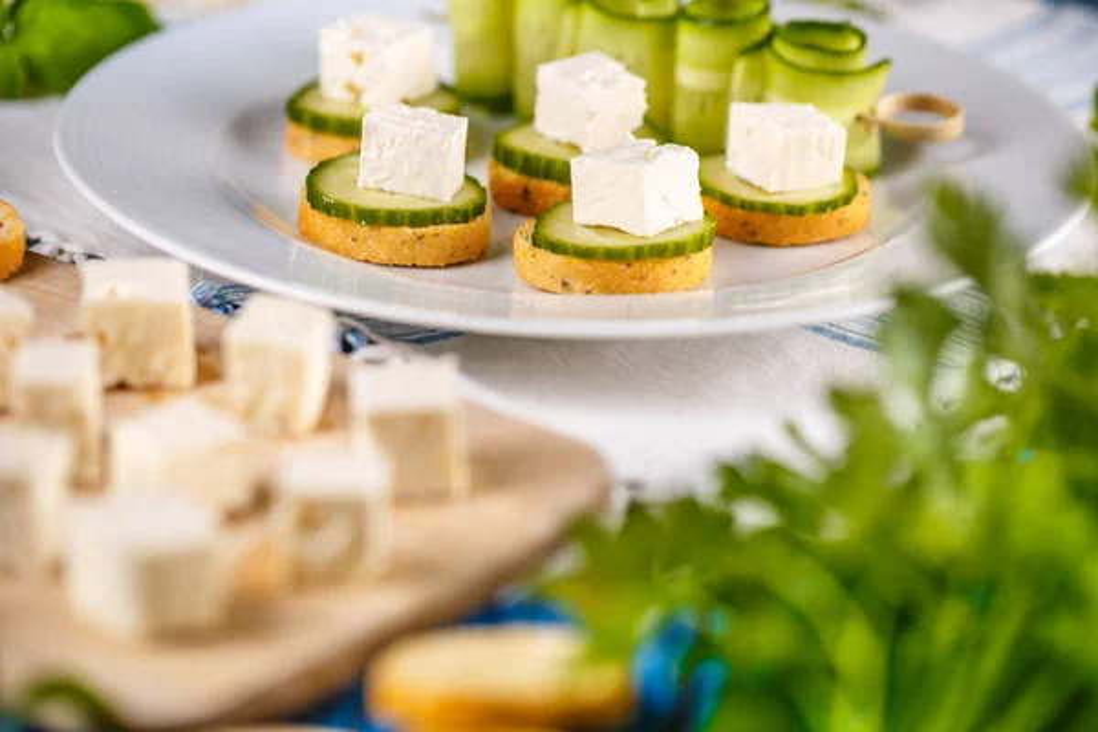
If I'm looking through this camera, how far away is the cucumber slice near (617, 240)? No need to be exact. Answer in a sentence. From the look of it, the cucumber slice near (617, 240) is 20 inches from the camera.
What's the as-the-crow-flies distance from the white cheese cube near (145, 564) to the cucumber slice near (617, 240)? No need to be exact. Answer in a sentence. The 3D distance between the white cheese cube near (145, 564) and the cucumber slice near (617, 240) comes to 7 inches.
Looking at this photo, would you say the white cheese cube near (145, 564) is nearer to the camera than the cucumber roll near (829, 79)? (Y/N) Y.
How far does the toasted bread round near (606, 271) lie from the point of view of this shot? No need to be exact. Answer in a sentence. Relative to the camera, the toasted bread round near (606, 271) sits at a depth of 20 inches.
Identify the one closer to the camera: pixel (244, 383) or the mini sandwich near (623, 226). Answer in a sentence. Between pixel (244, 383) and the mini sandwich near (623, 226), the lens is nearest to pixel (244, 383).
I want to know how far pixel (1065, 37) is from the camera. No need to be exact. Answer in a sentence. In this image, the depth of pixel (1065, 37) is roughly 30 inches.
